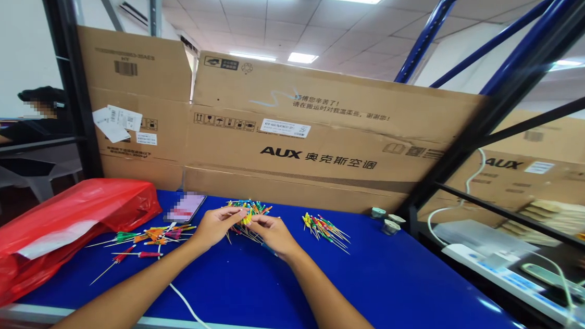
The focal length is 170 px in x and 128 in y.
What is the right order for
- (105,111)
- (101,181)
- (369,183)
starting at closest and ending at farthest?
(105,111) < (101,181) < (369,183)

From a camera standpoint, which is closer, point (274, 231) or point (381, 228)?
point (274, 231)

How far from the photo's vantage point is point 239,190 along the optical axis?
59.2 cm

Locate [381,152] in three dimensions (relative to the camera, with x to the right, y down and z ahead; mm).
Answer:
(271, -55, 641)

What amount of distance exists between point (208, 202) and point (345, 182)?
1.588 ft

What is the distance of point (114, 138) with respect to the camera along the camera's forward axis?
388 mm

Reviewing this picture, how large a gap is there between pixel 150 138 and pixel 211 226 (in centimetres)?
39.7

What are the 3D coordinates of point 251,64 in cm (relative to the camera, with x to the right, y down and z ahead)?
(-10.7, -35.2, 40.6)

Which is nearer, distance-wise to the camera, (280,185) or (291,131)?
(291,131)

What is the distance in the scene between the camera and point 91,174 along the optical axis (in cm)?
42.5

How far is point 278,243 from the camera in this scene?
36.6 centimetres

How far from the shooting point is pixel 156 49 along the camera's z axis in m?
0.30

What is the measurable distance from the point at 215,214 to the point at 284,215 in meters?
0.28

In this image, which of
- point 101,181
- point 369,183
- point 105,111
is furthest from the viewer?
point 369,183

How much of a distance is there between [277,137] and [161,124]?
35.4 cm

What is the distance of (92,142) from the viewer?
0.37 m

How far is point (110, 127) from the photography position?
36.9 centimetres

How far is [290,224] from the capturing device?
0.56m

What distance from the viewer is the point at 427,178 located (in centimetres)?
73.4

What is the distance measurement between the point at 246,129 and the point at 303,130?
0.17 metres

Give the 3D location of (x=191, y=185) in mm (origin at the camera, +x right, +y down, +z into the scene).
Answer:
(-364, 102, 542)

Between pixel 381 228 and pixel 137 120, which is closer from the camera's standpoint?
pixel 137 120

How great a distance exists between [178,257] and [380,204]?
0.71 meters
